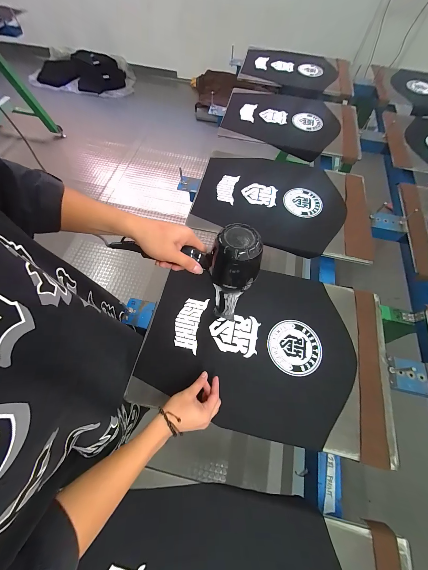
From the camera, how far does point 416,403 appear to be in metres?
1.095

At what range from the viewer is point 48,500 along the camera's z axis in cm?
25.9

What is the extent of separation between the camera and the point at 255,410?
1.628 ft

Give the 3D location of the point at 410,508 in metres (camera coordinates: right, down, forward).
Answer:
(0.854, 0.973, 0.910)

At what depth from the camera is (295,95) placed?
104.7cm

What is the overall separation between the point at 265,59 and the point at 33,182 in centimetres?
155.2

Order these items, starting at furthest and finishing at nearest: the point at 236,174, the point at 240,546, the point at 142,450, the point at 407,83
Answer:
the point at 407,83
the point at 236,174
the point at 240,546
the point at 142,450

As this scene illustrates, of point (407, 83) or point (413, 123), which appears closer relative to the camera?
point (413, 123)

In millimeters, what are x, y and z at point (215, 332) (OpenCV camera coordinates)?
(3, 123, 538)

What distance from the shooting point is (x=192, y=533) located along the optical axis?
0.409m

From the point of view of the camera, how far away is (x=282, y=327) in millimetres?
548

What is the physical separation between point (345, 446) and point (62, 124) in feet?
9.980

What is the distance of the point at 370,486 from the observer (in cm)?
102.5

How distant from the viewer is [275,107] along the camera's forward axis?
3.205ft

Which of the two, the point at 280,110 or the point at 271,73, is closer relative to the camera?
the point at 280,110

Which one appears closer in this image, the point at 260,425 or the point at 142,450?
the point at 142,450

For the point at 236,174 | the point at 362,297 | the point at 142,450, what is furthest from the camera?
the point at 236,174

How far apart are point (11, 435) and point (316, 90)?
5.420 ft

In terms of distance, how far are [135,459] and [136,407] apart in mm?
188

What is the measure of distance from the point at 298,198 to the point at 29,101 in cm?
243.5

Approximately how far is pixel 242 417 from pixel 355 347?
1.096ft

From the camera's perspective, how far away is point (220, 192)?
75.2cm

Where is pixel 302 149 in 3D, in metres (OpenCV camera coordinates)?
(0.382, -0.587, 0.906)
